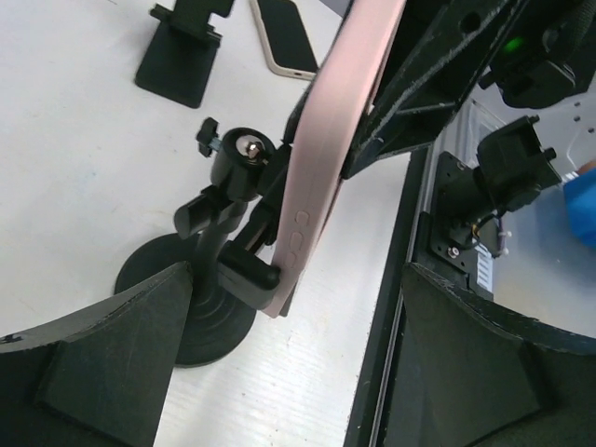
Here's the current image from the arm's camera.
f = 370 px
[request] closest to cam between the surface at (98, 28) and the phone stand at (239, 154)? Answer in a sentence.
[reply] For the surface at (98, 28) versus the phone stand at (239, 154), closer to the camera is the phone stand at (239, 154).
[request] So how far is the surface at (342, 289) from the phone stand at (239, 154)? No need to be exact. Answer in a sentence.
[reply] Measured in 3D, the distance from the surface at (342, 289) to the phone stand at (239, 154) is 25 cm.
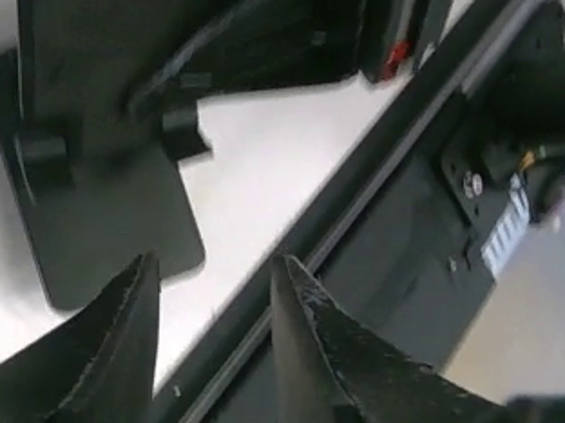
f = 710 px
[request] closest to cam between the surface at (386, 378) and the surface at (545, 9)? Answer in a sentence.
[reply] For the surface at (386, 378) versus the surface at (545, 9), closer to the camera is the surface at (386, 378).
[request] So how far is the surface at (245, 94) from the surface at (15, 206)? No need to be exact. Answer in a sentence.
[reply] Measured in 3D, the distance from the surface at (245, 94) to the surface at (15, 206) is 12 cm.
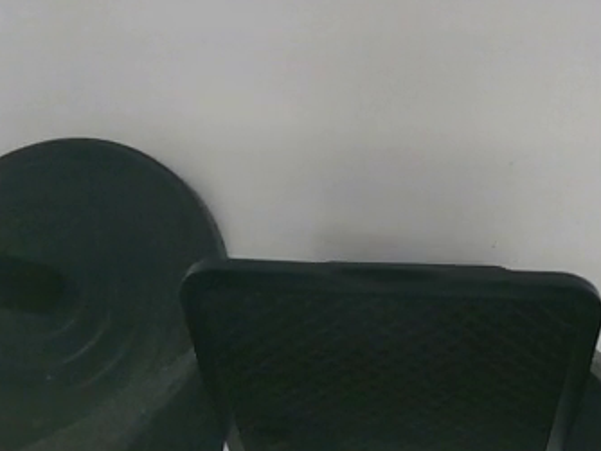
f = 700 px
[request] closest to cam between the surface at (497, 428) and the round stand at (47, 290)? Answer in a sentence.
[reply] For the surface at (497, 428) versus the round stand at (47, 290), closer to the camera is the surface at (497, 428).
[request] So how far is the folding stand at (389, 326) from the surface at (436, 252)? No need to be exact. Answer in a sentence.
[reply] Measured in 3D, the distance from the folding stand at (389, 326) to the surface at (436, 252) is 14 cm.
